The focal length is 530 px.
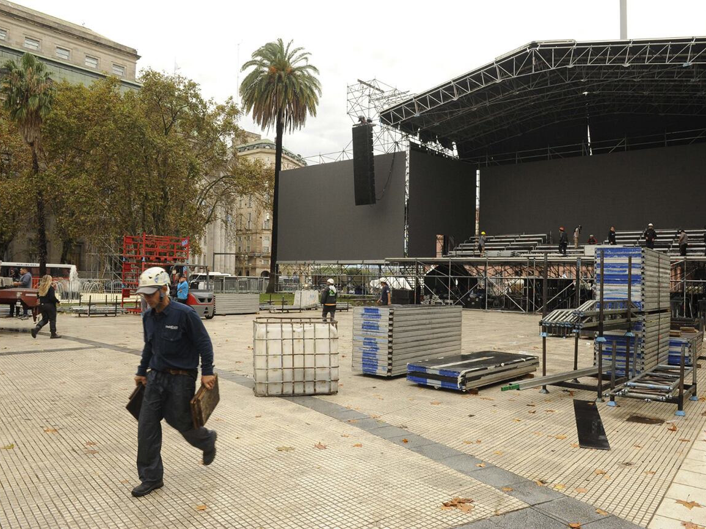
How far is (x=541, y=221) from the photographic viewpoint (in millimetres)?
35944

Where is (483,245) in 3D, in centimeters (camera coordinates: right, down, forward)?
(818, -119, 3330)

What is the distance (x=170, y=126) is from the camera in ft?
111

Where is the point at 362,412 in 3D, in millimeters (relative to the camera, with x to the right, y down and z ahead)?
(132, 2019, 7277)

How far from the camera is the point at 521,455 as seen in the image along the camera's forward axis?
5.55 meters

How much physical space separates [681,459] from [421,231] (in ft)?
101

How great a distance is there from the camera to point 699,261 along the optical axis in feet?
82.8

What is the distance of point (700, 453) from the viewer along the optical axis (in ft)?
18.5

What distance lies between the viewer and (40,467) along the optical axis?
5.03 metres

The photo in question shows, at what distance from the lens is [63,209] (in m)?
38.0

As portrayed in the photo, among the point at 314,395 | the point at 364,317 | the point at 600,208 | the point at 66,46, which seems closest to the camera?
the point at 314,395

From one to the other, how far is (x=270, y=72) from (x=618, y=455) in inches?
1456

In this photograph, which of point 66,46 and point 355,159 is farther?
point 66,46

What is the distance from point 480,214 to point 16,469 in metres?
36.7

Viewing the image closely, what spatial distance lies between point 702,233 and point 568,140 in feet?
35.9

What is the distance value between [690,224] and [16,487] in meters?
34.9

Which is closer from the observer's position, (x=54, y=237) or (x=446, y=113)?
(x=446, y=113)

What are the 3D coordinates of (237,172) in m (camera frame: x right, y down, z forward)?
(-7.87, -6.28, 36.91)

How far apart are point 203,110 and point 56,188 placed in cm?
1087

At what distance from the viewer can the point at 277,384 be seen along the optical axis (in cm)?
813

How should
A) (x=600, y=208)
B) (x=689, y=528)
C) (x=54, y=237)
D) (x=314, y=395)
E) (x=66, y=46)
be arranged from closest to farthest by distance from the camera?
(x=689, y=528) → (x=314, y=395) → (x=600, y=208) → (x=54, y=237) → (x=66, y=46)

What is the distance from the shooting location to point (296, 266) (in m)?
45.1

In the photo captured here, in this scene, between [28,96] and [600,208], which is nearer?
[28,96]
